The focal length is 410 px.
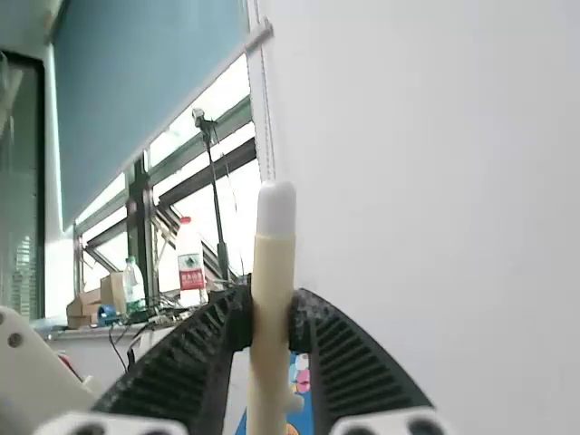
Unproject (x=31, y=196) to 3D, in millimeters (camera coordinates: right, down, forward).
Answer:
(-1536, -125, 2350)

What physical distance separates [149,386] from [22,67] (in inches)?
119.47

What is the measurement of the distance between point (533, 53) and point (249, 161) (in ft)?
2.491

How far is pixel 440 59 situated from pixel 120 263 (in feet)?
5.483

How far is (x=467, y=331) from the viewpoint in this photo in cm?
48.3

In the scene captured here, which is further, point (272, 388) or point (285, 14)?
point (285, 14)

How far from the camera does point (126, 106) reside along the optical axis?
4.621 feet

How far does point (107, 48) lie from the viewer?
159.8 centimetres

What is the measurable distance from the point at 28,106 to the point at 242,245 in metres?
2.139

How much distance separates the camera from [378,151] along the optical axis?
1.943 feet

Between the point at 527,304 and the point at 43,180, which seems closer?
the point at 527,304

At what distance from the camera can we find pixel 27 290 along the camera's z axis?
2.241 meters

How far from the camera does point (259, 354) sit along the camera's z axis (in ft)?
0.405

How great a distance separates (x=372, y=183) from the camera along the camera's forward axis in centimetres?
59.5

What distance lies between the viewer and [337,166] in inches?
25.57

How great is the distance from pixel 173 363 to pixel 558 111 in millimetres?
469

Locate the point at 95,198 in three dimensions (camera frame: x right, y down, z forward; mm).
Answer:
(-817, -81, 1646)

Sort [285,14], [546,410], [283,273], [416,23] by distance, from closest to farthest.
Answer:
[283,273]
[546,410]
[416,23]
[285,14]

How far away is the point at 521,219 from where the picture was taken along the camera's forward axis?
0.446 m

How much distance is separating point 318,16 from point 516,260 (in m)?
0.507

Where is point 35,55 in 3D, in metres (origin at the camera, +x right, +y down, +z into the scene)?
(-1.561, -0.963, 2.418)

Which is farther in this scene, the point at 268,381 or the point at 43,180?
the point at 43,180

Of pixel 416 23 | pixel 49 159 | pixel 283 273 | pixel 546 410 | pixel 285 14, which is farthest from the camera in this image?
pixel 49 159
